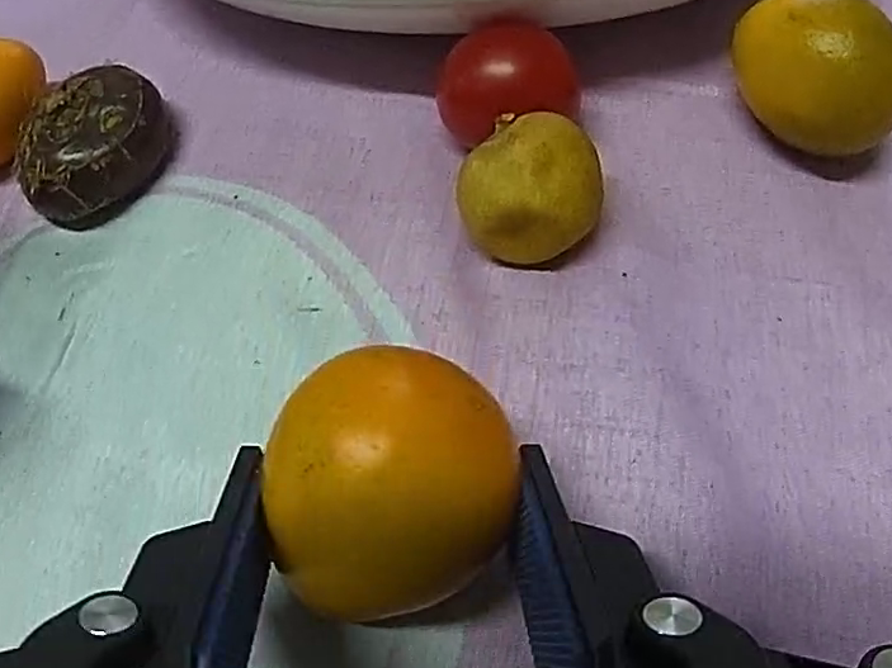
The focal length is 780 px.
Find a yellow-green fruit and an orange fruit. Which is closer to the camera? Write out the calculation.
Yellow-green fruit: at (527, 186), depth: about 13.8 cm
Orange fruit: at (391, 477), depth: about 9.8 cm
Depths: 9.8 < 13.8
Answer: orange fruit
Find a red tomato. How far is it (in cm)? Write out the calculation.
Location: (508, 83)
Edge pixels: (436, 97), (571, 59)
Size in pixels = sqrt((571 - 436)^2 + (97 - 59)^2) = 140 px
Real size: about 3.0 cm
Depth = focal length * real size / size in pixels = 780 * 3.0 / 140 = 16.7 cm
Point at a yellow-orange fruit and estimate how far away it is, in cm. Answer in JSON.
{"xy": [817, 70], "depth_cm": 13.7}
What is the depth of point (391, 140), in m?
0.18
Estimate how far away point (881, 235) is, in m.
0.14
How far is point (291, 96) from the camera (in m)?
0.19
